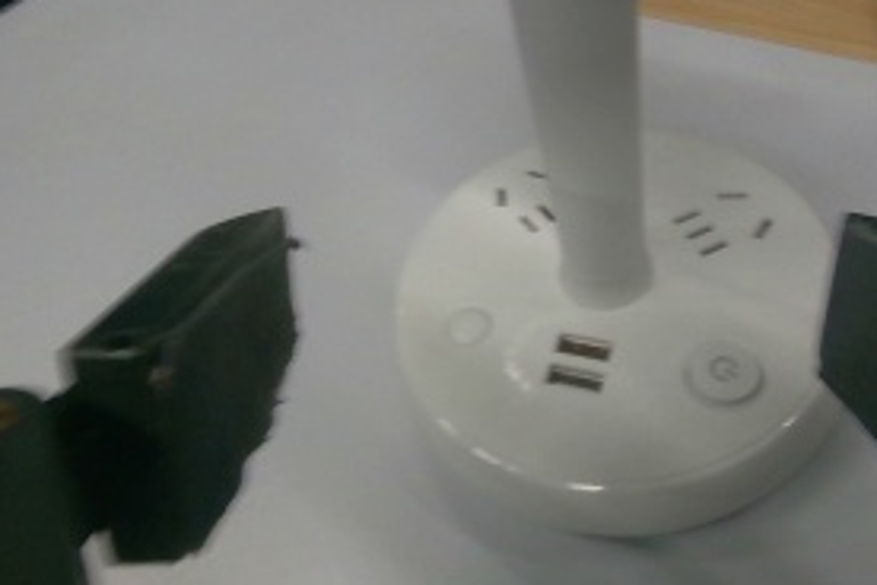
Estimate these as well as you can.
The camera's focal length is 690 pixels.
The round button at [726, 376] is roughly 1.6 cm across.
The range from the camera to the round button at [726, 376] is 15.3 cm.
